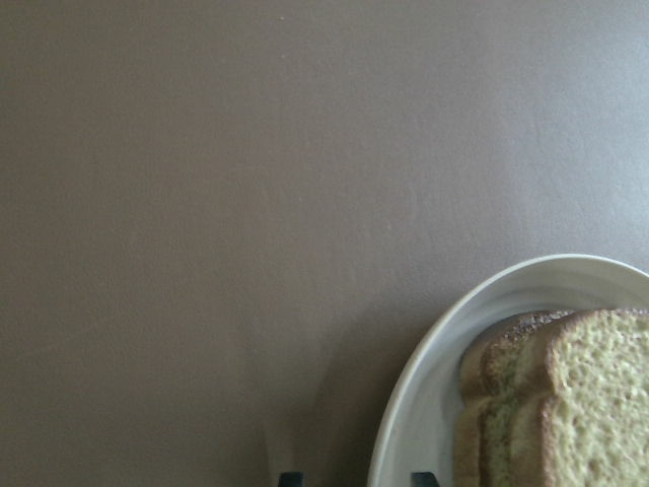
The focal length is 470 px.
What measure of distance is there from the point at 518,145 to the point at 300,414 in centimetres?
16.1

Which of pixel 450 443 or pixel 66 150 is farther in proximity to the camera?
pixel 450 443

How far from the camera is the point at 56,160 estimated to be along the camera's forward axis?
0.517ft

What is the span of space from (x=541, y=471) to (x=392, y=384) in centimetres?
5.7

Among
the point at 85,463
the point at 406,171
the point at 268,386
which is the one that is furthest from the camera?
the point at 406,171

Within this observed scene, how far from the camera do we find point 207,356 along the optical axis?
0.530 feet

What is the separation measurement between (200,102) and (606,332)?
0.555 feet

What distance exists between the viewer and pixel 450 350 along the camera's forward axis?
0.598 ft

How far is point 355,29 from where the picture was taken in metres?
0.21

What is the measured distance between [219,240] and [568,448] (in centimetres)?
13.4

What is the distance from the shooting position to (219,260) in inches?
6.67

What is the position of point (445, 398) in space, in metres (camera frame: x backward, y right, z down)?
(-0.181, 0.046, 0.058)

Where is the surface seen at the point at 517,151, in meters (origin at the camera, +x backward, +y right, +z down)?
(-0.227, 0.093, -0.046)

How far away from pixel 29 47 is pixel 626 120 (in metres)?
0.28

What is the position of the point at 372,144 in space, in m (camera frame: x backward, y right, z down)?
(-0.201, 0.020, -0.043)

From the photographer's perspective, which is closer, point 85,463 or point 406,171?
point 85,463

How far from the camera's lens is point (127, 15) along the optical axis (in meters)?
0.18

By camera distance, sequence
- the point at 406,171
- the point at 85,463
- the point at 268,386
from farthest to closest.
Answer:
the point at 406,171 > the point at 268,386 > the point at 85,463

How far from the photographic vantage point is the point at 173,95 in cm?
17.6

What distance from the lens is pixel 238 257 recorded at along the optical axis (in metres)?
0.17

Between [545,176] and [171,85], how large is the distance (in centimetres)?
17.5

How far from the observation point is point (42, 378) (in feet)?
0.47

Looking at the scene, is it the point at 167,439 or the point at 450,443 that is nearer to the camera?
the point at 167,439
